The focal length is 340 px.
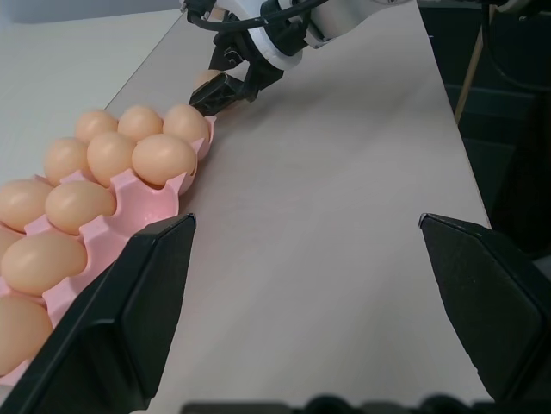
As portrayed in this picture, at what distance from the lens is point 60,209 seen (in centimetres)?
22.5

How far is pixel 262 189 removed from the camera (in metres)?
0.276

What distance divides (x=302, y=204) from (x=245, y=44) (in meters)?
0.142

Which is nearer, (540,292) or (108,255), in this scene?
(540,292)

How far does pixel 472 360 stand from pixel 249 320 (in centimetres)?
14.1

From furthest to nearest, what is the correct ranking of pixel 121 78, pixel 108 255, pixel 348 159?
pixel 121 78, pixel 348 159, pixel 108 255

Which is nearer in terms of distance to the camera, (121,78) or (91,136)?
(91,136)

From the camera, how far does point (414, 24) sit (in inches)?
17.21

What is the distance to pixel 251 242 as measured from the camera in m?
0.241

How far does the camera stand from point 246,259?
23.2 cm

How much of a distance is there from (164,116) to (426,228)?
1.108 feet

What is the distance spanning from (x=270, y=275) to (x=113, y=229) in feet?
0.358

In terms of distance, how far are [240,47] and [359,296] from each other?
0.720 feet

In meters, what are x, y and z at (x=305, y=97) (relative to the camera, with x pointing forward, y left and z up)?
(0.356, -0.031, 0.117)

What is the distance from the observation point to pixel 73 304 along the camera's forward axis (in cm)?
6.3

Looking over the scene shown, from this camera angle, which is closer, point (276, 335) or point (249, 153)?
point (276, 335)

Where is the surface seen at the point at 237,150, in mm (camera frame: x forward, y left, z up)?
(314, 35, 54)

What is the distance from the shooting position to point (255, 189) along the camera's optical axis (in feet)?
0.909

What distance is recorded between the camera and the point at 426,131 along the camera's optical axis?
293 mm

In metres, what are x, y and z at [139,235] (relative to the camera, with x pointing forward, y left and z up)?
(0.078, 0.032, -0.006)

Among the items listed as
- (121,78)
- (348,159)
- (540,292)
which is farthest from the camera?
(121,78)

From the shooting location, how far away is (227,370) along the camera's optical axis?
0.604 ft

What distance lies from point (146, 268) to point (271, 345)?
14.0 centimetres
